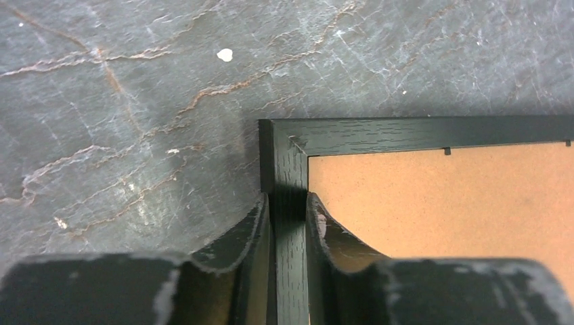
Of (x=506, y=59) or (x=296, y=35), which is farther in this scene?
(x=506, y=59)

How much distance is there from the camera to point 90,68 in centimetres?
12.9

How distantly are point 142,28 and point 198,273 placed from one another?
13.6cm

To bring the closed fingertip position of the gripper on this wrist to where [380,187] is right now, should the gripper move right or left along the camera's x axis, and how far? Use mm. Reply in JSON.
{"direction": "right", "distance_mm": 54}

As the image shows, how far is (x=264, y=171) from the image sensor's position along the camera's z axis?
0.15m

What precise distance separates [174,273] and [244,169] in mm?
126

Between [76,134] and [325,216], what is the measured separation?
0.12 metres

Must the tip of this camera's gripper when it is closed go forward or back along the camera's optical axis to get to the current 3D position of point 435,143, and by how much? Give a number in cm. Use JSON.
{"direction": "forward", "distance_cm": 1.9}

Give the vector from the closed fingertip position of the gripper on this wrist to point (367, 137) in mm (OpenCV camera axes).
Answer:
(42, -32, 3)

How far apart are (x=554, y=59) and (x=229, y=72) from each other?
253 millimetres

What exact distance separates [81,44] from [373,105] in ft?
0.50

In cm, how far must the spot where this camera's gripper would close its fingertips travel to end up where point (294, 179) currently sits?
1.3

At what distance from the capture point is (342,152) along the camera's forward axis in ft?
0.49

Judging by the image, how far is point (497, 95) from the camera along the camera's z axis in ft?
0.70

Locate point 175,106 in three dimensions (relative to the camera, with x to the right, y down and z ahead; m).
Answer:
(-0.057, -0.028, 0.142)

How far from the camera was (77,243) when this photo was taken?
0.14 metres

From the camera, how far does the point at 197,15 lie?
14.0 centimetres

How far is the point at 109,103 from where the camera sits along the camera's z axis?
0.13 metres

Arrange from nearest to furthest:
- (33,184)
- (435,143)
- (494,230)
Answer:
(33,184) < (435,143) < (494,230)

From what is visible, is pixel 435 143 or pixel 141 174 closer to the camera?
pixel 141 174

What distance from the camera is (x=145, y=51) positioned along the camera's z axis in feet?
0.44

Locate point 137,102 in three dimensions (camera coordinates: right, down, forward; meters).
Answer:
(-0.072, -0.029, 0.137)

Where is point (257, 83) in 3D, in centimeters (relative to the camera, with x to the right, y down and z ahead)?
(-1.8, -4.2, 15.4)

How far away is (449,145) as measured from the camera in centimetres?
17.2

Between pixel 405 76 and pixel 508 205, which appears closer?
pixel 405 76

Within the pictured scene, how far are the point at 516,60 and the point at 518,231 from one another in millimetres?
126

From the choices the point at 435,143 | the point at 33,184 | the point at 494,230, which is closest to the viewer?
the point at 33,184
